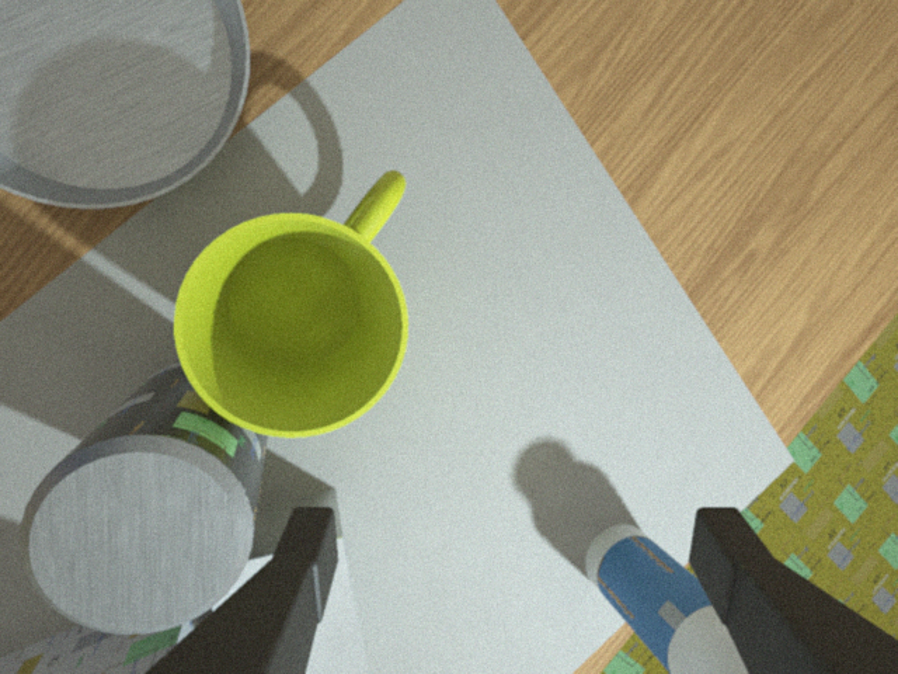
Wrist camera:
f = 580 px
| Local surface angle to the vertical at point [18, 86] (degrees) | 90 |
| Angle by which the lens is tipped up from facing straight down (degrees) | 17 |
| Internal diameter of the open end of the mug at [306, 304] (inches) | 3 |
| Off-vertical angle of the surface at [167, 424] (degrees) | 0 |
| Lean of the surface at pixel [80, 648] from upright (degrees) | 0 |
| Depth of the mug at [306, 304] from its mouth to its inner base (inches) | 3 |
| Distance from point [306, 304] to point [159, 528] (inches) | 5 |
